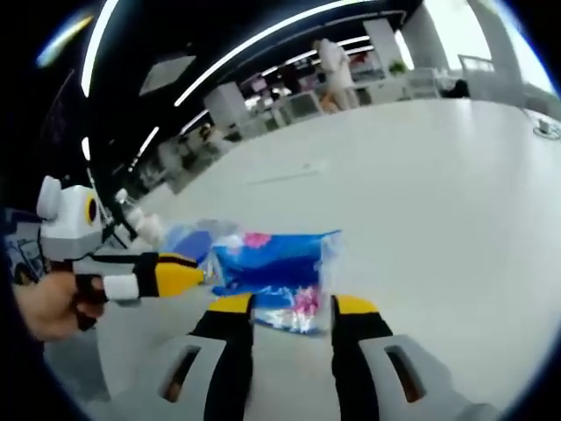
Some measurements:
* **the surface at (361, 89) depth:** 216.6 cm
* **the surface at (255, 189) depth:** 39.2 cm
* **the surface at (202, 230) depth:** 31.3 cm
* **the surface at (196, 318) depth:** 17.3 cm
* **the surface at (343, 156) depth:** 34.5 cm
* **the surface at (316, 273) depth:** 14.5 cm
